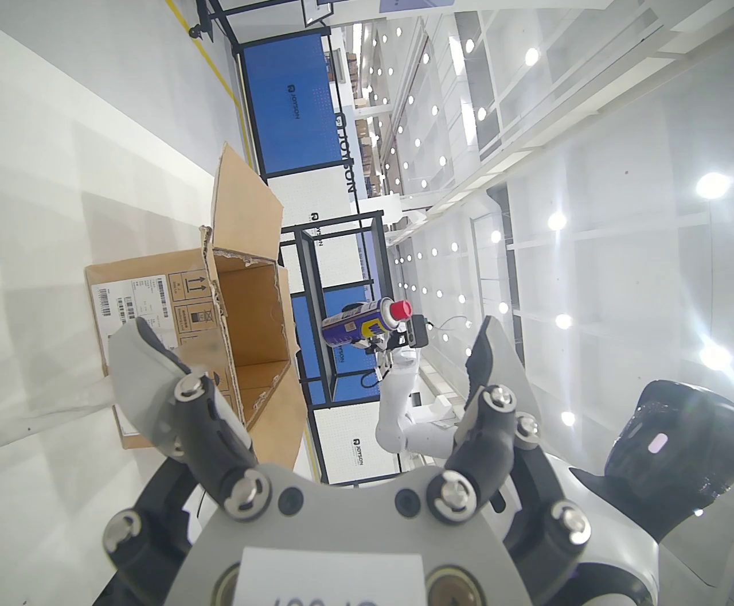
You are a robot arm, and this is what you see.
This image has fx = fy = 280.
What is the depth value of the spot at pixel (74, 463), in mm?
around 262 millimeters
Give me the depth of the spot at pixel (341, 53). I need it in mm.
around 3064 millimeters
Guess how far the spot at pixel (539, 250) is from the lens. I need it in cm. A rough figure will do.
around 409 centimeters
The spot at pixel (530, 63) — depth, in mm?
around 3269 millimeters
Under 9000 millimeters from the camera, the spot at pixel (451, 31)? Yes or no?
yes
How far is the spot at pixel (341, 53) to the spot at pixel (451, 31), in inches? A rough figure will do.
around 88 inches
